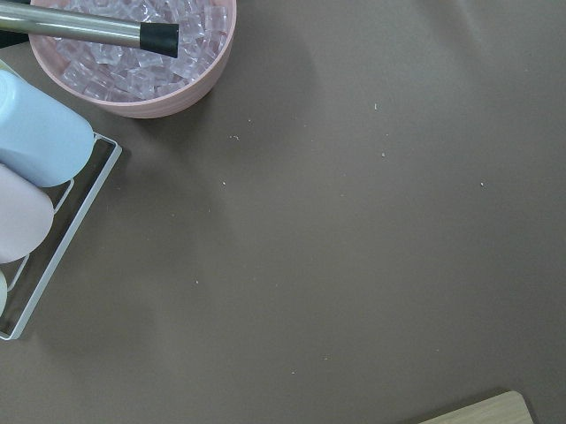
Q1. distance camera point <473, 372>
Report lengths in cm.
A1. Around 41.5 cm

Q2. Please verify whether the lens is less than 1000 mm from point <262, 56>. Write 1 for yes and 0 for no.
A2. 1

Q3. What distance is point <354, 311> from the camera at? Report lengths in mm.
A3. Around 427 mm

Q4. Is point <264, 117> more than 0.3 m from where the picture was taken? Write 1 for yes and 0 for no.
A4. 1

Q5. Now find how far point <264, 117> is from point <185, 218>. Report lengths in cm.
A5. Around 14.7 cm

